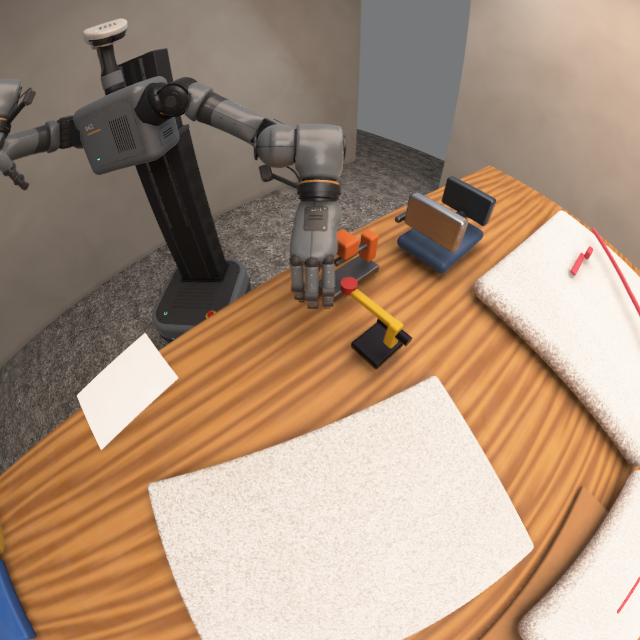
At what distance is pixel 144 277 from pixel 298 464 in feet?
6.026

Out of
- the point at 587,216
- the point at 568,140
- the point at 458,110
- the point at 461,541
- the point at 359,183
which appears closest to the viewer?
the point at 461,541

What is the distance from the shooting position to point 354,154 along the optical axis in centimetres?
259.9

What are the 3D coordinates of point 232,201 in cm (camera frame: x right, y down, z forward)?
(-69.2, -93.8, 208.1)

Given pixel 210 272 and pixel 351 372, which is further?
pixel 210 272

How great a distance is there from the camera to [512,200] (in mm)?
825

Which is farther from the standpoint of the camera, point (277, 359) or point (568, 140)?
point (568, 140)

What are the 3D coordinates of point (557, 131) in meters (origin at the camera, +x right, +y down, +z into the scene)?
(1.343, -1.066, 0.982)

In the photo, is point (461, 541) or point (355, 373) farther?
point (355, 373)

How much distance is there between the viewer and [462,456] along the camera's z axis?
0.345 meters

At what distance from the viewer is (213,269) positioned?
1235 millimetres

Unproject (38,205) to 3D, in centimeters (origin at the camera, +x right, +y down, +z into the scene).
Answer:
(-166.4, -67.7, 102.3)

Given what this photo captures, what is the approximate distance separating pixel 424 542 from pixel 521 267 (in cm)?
57.5

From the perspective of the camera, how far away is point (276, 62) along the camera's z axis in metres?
1.457

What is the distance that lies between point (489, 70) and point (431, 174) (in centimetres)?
150.3

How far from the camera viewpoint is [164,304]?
121.4cm

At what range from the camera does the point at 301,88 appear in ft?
5.696

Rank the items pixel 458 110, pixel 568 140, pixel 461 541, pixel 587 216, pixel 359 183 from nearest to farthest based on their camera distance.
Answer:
pixel 461 541, pixel 568 140, pixel 587 216, pixel 458 110, pixel 359 183

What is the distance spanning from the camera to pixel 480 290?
51.2cm

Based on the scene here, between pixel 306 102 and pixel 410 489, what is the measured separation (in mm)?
2507

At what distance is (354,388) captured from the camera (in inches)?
17.13

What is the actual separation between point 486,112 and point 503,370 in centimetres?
175.9

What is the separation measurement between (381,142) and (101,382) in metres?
3.745
